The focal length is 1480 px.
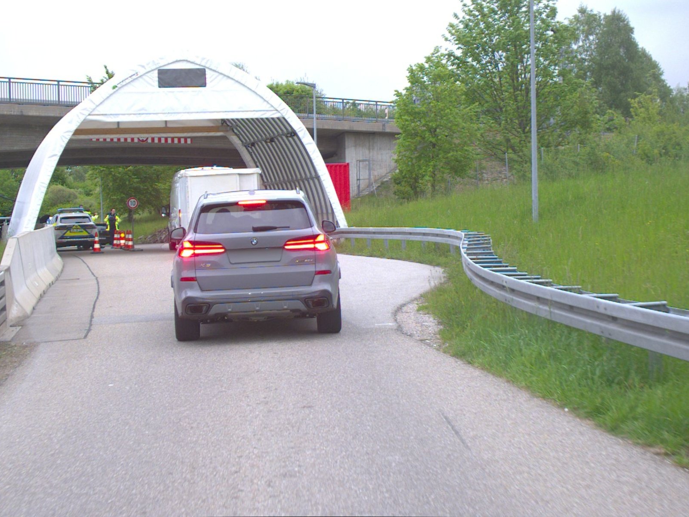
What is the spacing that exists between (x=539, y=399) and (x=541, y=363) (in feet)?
2.05

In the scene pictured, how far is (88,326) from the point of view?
20.7m

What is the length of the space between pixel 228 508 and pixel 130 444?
8.77ft

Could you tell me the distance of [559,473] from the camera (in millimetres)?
8420

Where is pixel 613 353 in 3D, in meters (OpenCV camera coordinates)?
(2.19, 0.77, 12.04)

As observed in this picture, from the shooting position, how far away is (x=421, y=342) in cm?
1666

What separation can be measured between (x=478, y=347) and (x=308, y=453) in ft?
19.5

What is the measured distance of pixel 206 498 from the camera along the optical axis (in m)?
8.18

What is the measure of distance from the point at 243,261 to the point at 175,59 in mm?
33315

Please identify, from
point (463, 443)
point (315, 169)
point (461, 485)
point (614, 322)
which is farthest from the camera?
point (315, 169)

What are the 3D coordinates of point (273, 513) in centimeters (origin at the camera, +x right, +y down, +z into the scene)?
(-37, 131, 764)

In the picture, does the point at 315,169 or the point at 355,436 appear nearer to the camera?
the point at 355,436

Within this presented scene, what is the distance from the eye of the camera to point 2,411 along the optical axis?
1249 centimetres

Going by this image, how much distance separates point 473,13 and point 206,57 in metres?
20.4

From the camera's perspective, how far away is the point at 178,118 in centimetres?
4872

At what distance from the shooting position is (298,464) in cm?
920

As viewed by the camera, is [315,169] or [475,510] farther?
[315,169]

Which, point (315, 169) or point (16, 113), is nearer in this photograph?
point (315, 169)

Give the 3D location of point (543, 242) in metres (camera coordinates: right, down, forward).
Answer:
(4.33, -0.35, 32.19)

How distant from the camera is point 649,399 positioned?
10.4 m

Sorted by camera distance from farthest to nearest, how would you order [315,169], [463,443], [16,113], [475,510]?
[16,113], [315,169], [463,443], [475,510]

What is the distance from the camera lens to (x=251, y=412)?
1162 centimetres

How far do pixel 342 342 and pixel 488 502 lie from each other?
29.9 ft
